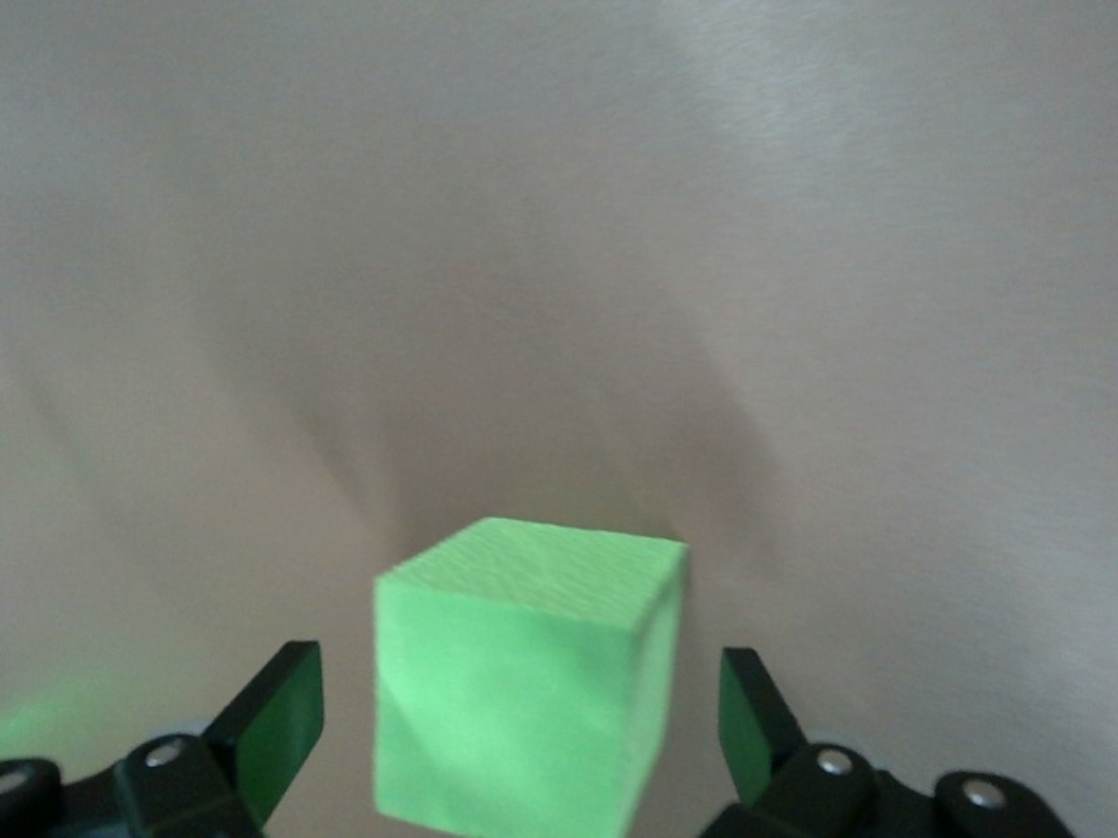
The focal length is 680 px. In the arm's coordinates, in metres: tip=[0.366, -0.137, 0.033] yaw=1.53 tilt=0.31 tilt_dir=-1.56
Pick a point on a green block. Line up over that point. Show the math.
Green block: at (524, 690)
Where the gripper would land: (522, 682)
Gap right in the picture ≈ 0.007 m
Gap up in the picture ≈ 0.006 m
Picture right, in the arm's axes = (cos(yaw), sin(yaw)) = (cos(1.53), sin(1.53)) = (0.041, 0.999)
Picture up, in the arm's axes = (-sin(yaw), cos(yaw)) = (-0.999, 0.041)
Move = gap right * picture right + gap up * picture up = 0.007 * (0.041, 0.999) + 0.006 * (-0.999, 0.041) = (-0.006, 0.007) m
New position = tip + move = (0.366, -0.137) + (-0.006, 0.007) = (0.360, -0.130) m
Length of the move = sqrt((-0.006)^2 + 0.007^2) = 0.009 m
Lined up already (within 0.02 m)? 0.009 < 0.02, so yes
